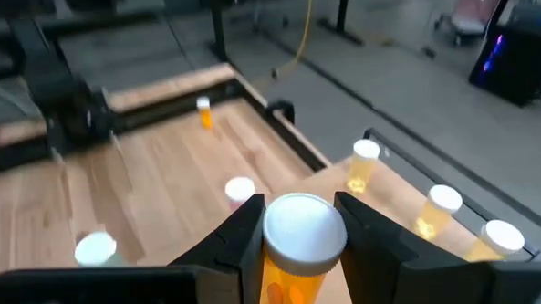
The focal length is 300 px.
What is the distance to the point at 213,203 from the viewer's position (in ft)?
1.679

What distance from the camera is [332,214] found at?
93mm

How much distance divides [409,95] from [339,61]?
0.736m

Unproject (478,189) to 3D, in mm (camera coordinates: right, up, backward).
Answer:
(1173, -211, -1637)

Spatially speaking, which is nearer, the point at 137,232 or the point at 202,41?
the point at 137,232

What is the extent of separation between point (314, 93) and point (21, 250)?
2.132 m

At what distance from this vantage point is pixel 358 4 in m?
3.905

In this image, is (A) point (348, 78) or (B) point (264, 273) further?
(A) point (348, 78)

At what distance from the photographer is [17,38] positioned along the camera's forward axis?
1.713 feet

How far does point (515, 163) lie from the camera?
70.08 inches

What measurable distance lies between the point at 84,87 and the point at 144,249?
13.03 inches

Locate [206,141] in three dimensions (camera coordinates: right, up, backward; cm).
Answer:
(-13.5, 2.1, -62.9)

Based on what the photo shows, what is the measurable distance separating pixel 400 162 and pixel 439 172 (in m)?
0.236

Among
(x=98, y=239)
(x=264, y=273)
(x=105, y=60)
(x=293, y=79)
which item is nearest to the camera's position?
(x=264, y=273)

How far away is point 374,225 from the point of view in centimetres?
7.6

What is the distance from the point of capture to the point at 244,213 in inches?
3.35

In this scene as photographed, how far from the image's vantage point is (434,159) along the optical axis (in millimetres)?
1814

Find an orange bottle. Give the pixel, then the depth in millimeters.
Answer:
(297,255), 84 millimeters
